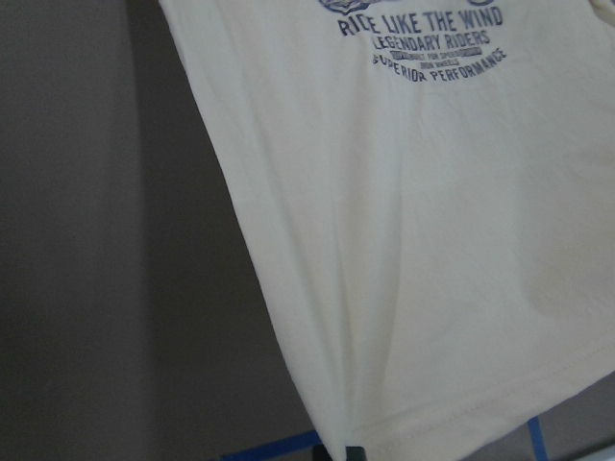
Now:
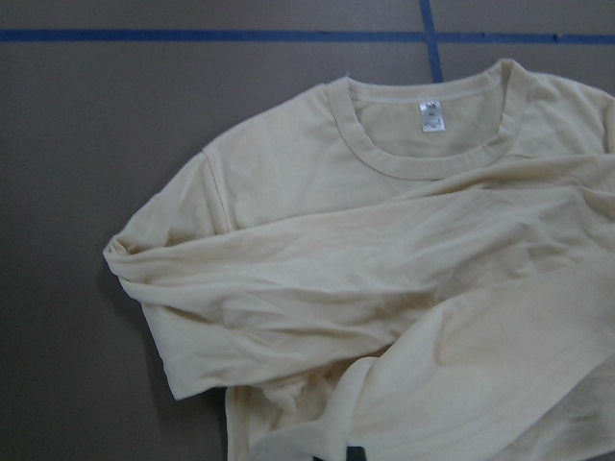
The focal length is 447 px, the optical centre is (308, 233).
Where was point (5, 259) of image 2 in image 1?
out of view
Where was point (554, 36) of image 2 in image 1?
out of view
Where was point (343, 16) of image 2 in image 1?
out of view
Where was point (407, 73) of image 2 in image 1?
out of view
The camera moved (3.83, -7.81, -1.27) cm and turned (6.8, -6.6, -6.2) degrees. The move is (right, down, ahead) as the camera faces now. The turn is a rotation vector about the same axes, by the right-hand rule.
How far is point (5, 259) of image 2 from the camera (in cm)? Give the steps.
Match in image 1: out of view, so can't triangulate
Depth by eye: about 30.3 cm
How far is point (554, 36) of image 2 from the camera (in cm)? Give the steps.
Match in image 1: out of view, so can't triangulate
Depth by eye: about 44.8 cm
